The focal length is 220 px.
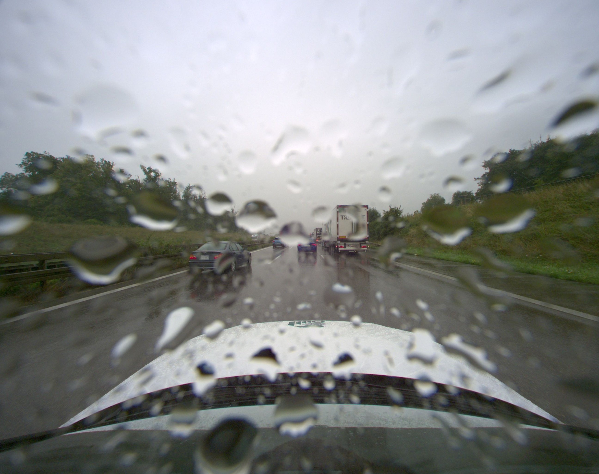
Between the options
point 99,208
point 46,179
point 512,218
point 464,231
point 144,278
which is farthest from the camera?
point 46,179

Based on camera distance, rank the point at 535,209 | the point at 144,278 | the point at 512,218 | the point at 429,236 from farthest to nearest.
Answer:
the point at 429,236 > the point at 512,218 > the point at 535,209 > the point at 144,278

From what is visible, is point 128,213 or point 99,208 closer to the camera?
point 99,208

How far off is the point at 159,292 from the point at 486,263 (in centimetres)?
1608

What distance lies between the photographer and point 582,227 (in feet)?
35.3

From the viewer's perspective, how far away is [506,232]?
1558 cm

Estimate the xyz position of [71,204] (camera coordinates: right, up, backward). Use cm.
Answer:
(-5305, 716, -5131)

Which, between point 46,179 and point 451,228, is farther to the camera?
point 46,179

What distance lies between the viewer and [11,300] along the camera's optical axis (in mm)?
5417

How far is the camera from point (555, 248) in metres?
11.3

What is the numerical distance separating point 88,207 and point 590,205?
77.1 meters

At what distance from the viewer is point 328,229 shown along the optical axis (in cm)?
1830

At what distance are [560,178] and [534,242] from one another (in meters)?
85.5

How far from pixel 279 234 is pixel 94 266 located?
225 ft

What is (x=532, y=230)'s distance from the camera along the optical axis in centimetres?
1406

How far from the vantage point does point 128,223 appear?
60741 millimetres

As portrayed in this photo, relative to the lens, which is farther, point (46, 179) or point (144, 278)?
point (46, 179)

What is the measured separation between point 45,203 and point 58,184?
246 inches

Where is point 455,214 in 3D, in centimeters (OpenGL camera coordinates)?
(1689, 237, -2499)

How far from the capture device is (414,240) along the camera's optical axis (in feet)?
86.4

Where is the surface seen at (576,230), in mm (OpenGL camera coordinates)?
(12868, 232, -10592)

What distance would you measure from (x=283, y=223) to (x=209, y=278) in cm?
6736

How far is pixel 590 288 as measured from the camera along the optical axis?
711 cm
